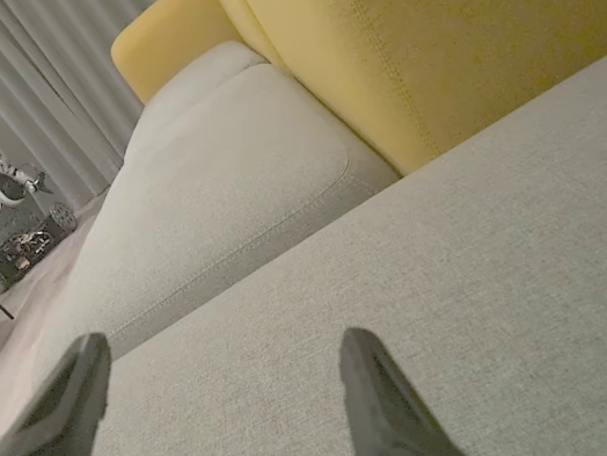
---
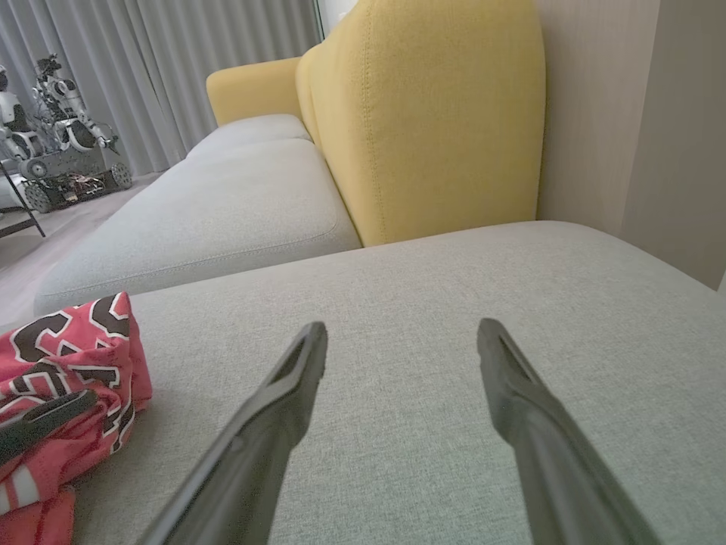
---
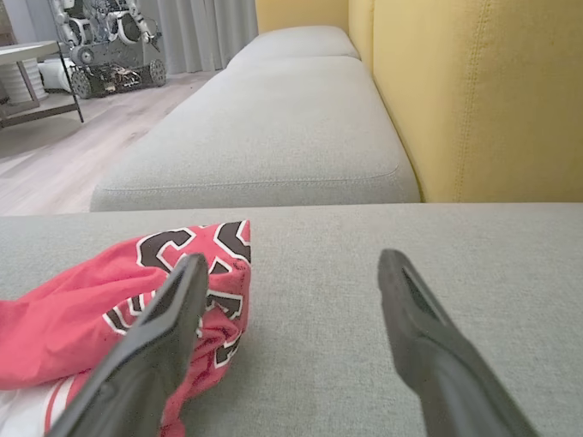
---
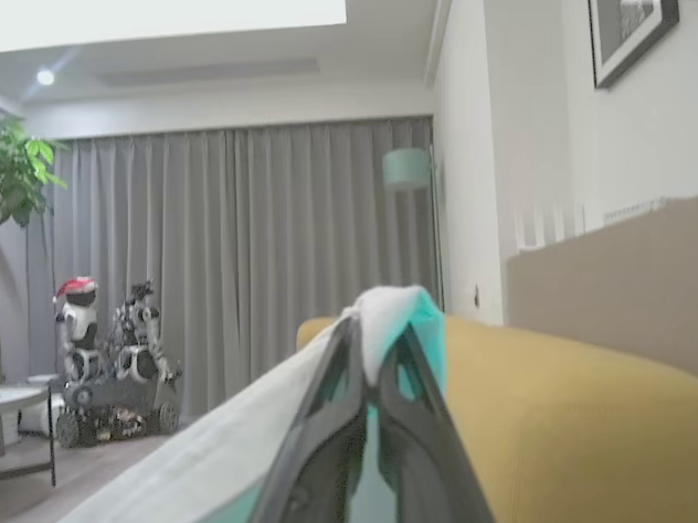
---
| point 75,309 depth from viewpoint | 3681 mm. |
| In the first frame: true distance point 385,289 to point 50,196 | 3494 mm. |
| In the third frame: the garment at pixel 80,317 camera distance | 238 mm. |
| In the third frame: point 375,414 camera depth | 241 mm. |
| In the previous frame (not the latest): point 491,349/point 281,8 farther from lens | Point 281,8. |
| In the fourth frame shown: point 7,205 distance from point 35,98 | 1186 mm. |
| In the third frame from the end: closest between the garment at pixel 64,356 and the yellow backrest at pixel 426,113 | The garment. |
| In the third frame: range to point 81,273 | 284 mm. |
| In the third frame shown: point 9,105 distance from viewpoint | 3148 mm. |
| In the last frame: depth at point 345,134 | 4029 mm. |
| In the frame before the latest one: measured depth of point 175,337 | 83 mm. |
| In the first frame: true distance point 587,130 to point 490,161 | 60 mm. |
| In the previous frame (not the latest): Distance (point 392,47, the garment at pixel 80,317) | 1021 mm. |
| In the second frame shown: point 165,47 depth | 3237 mm. |
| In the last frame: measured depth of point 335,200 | 3983 mm. |
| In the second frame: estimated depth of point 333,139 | 851 mm. |
